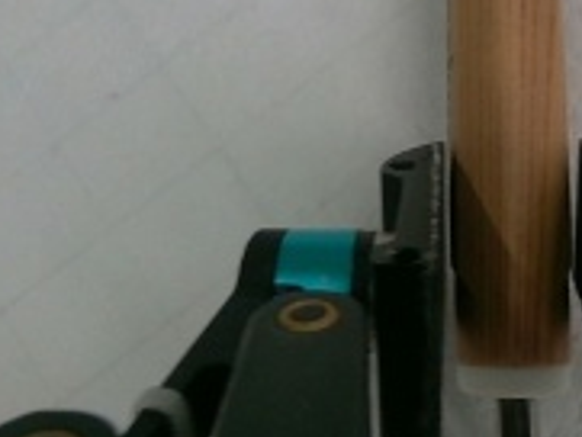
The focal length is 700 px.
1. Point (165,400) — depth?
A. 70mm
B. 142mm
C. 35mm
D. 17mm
A
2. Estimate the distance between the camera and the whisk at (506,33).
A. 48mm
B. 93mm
B
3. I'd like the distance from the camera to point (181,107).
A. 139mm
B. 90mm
A
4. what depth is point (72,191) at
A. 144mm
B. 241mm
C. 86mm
A
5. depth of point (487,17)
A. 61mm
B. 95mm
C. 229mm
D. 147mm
B
